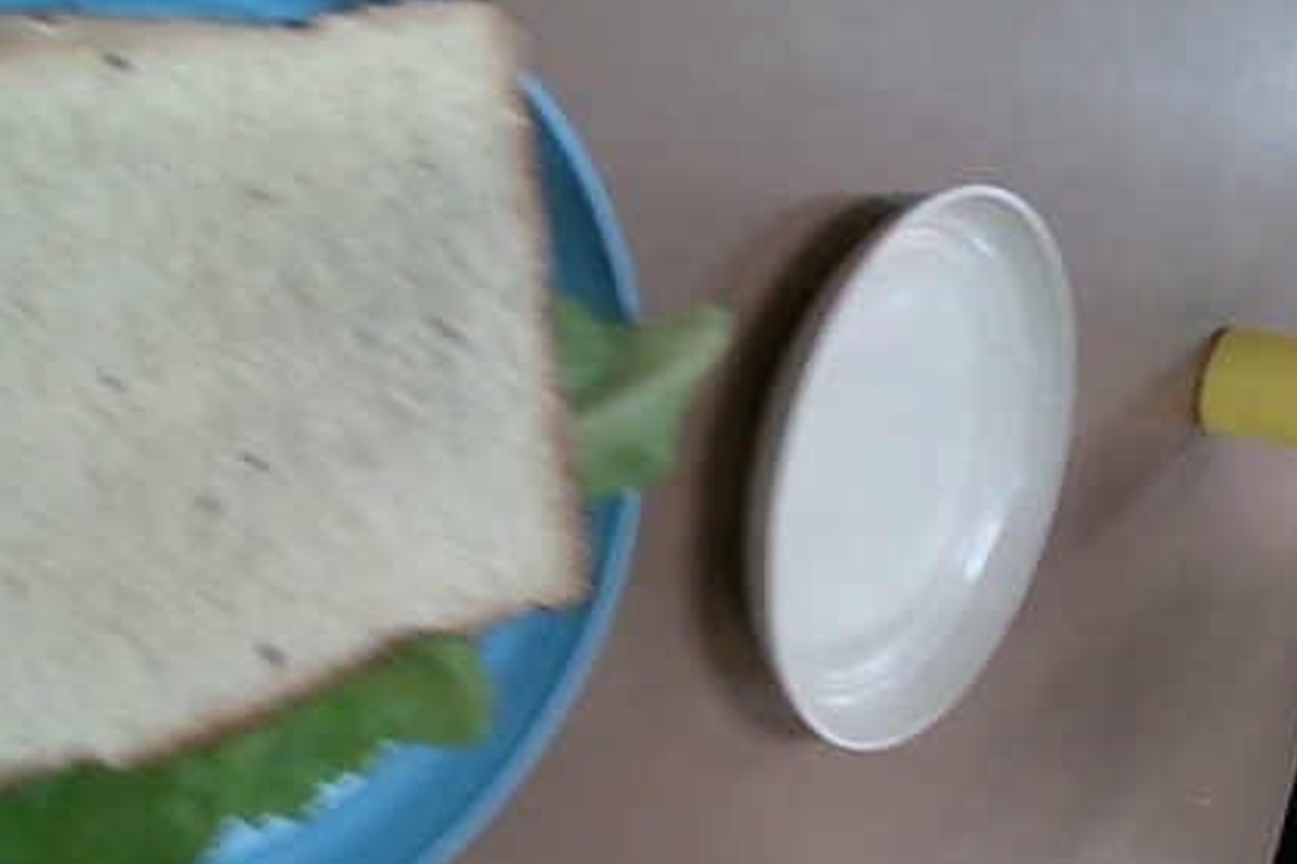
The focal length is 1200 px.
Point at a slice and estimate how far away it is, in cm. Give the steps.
Location: (128, 397)
Endpoints: (122, 20), (146, 759)
Size in pixels = sqrt((146 - 122)^2 + (759 - 20)^2) = 739 px
Actual size: about 10.5 cm
Distance from the camera = focal length * actual size / size in pixels = 1200 * 10.5 / 739 = 17.1 cm
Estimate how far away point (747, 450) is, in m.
0.381
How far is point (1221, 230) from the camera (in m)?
0.679
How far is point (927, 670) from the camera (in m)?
0.485
